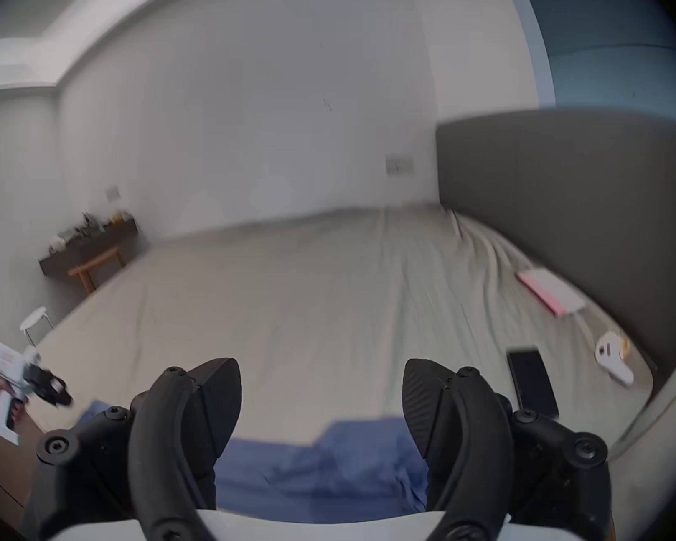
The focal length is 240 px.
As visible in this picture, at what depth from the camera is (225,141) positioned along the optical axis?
1.214 metres

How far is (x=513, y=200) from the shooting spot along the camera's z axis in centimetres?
70.2

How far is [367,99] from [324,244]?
934mm

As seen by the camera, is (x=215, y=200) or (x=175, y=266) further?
(x=215, y=200)

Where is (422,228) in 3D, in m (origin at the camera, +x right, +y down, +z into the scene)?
(0.388, -0.191, 1.037)

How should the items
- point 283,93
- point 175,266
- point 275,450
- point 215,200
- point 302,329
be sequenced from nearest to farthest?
point 275,450, point 302,329, point 175,266, point 283,93, point 215,200

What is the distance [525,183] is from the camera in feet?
2.012

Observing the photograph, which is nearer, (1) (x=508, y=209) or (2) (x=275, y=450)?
(2) (x=275, y=450)

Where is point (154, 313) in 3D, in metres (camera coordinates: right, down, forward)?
(-0.607, 0.151, 0.626)

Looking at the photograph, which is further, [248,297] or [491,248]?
[491,248]

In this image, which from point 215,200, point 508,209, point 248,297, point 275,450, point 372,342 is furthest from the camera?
point 215,200

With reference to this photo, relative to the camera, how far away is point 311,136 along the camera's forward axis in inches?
48.85

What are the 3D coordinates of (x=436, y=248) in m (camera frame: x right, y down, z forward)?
(0.369, -0.080, 0.836)

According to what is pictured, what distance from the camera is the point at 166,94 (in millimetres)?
1002

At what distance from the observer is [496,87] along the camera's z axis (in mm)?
629

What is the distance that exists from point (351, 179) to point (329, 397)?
1.259 m

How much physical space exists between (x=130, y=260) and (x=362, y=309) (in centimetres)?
209.8

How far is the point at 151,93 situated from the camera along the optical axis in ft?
3.190

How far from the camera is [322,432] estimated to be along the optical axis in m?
0.311

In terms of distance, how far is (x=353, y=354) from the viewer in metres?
0.453

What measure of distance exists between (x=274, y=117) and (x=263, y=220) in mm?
658

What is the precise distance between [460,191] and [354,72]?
916 millimetres

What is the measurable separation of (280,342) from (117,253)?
4.975ft
